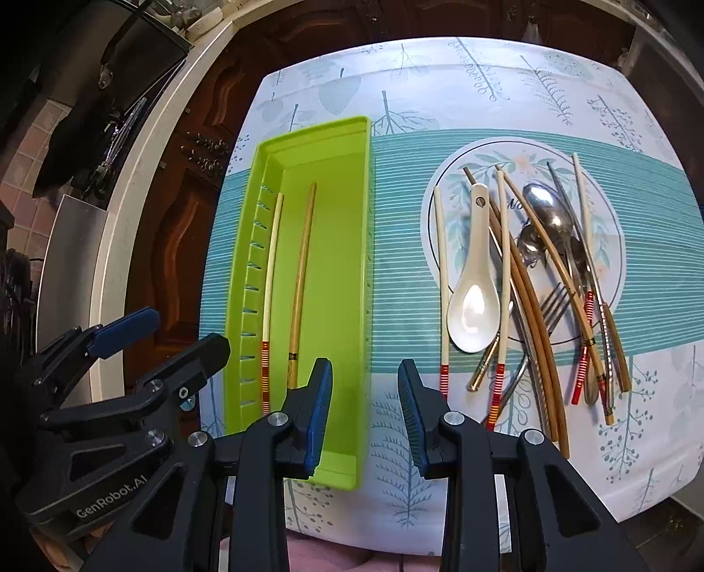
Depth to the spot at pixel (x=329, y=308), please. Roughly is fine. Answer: Close to 23cm.
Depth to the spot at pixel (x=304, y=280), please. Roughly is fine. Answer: Close to 24cm.
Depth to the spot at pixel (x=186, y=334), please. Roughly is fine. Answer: Close to 37cm.
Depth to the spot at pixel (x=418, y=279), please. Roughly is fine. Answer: Close to 21cm.
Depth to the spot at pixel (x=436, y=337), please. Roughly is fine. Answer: Close to 20cm.
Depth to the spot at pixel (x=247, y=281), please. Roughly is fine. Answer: Close to 22cm.
